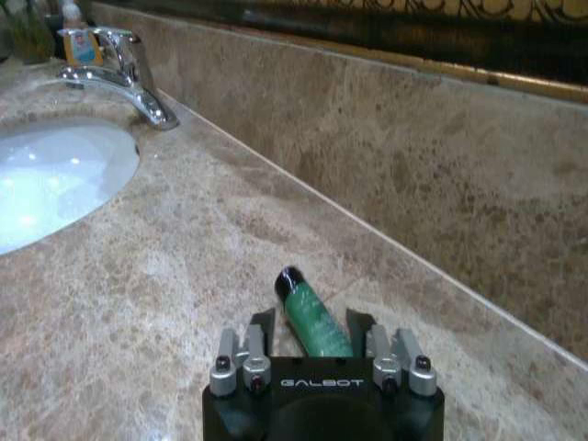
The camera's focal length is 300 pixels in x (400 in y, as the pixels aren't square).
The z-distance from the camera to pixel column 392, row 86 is 25.5 cm.
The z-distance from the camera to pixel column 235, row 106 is 46.3 cm.
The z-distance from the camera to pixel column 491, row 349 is 21.4 cm.
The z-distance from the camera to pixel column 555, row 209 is 19.1 cm.
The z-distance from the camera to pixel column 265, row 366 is 13.0 cm.
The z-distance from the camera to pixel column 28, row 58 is 96.2 cm.
